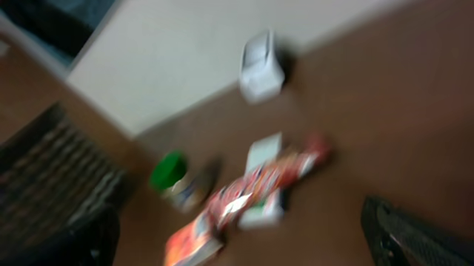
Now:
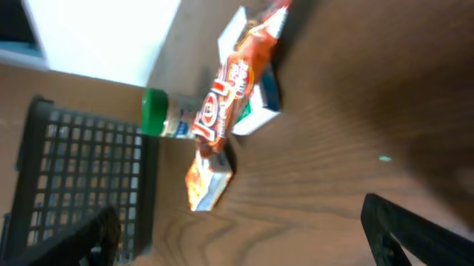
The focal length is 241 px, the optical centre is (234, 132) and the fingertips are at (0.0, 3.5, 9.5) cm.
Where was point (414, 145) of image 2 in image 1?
out of view
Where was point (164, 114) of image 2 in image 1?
[180, 176]
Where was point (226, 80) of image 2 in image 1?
[254, 182]
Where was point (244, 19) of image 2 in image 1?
[277, 145]
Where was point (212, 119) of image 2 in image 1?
[228, 206]
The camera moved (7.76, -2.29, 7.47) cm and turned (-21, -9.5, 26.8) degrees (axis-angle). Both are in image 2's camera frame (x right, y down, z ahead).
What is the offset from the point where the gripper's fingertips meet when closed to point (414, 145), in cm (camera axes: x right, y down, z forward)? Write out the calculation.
Same point in image 1: out of view, so can't triangulate
Depth by eye ≈ 11.1 cm
Right of the camera = (x − centre x) × depth / focal length = (414 − 234) × 11.1 / 241 = 8.3 cm
Down from the camera = (y − centre y) × depth / focal length = (145 − 132) × 11.1 / 241 = 0.6 cm
From the fingertips = (right, down, depth) − fingertips = (8.3, 0.6, 11.1) − (0.0, 3.5, 9.5) = (8.3, -2.9, 1.6) cm
Between the fingers? no
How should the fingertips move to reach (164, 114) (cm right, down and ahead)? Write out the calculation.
Same point in image 1: (180, 176)
Lens distortion: small
With the camera's turn undone = (180, 176) rotated by (21, 9.5, -26.8) degrees = (225, 100)
Disparity in x = 225 − 164 = 61 px
Pixels from centre = 225 − 234 = -9 px
Depth = (focal length × move right − pixels from centre × move ahead) / disparity = (241 × 7.76 − (-9) × 7.47) / 61 = (1870.16 − (-67.23)) / 61 = 1937.39 / 61 = 31.8 cm
Right of the camera = (x − centre x) × depth / focal length = (164 − 234) × 31.8 / 241 = -9.2 cm
Down from the camera = (y − centre y) × depth / focal length = (114 − 132) × 31.8 / 241 = -2.4 cm
From the fingertips = (right, down, depth) − fingertips = (-9.2, -2.4, 31.8) − (0.0, 3.5, 9.5) = (-9.2, -5.9, 22.3) cm
Between the fingers? no
